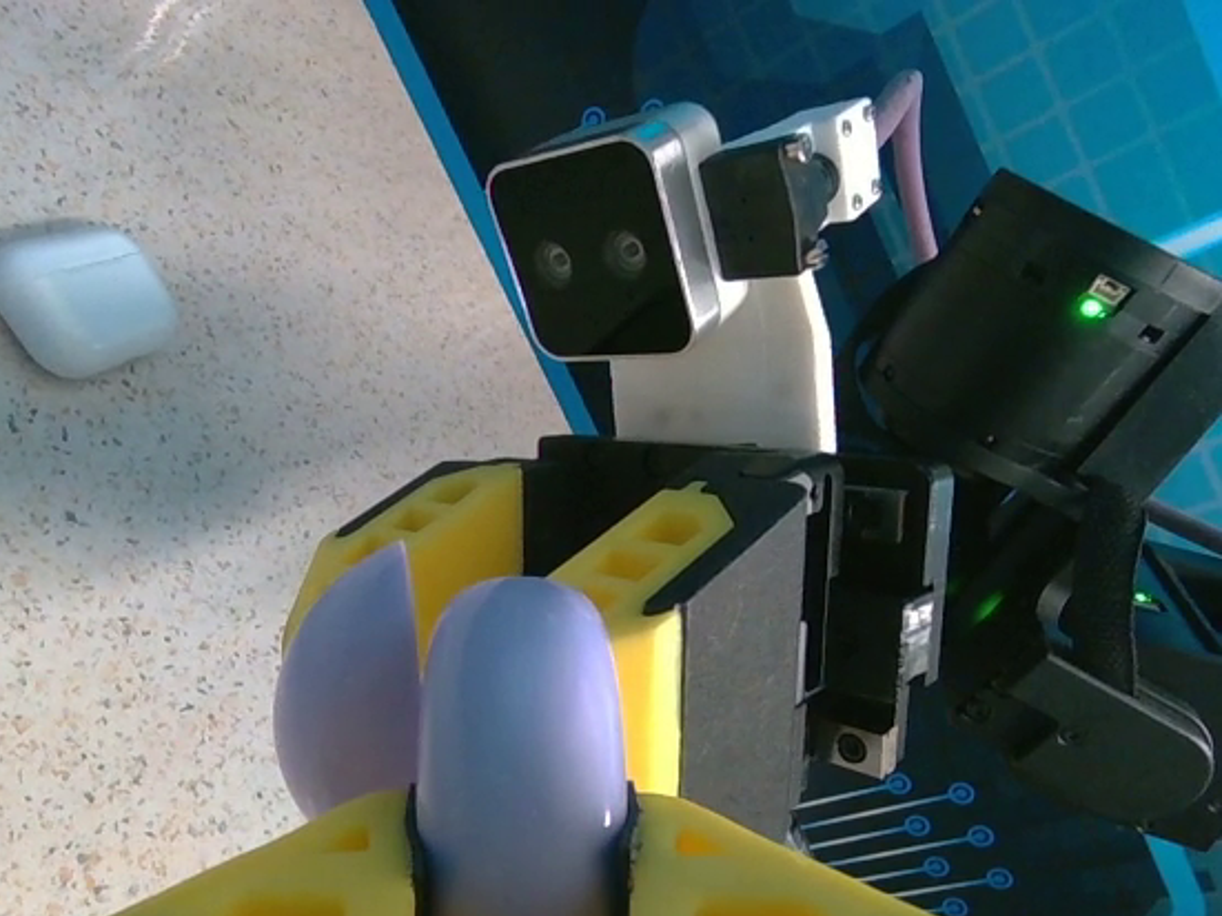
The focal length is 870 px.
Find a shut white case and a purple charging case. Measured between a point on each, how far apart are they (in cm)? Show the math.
Shut white case: pixel (80, 300), depth: about 26.7 cm
Purple charging case: pixel (517, 757), depth: about 7.5 cm
Gap across the image: about 16.3 cm
Depth gap = 26.7 - 7.5 = 19.2 cm
Distance = sqrt(gap across the image^2 + depth gap^2) = sqrt(16.3^2 + 19.2^2) = 25.2 cm
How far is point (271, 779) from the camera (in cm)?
28.6
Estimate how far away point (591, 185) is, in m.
0.161
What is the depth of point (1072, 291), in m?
0.180
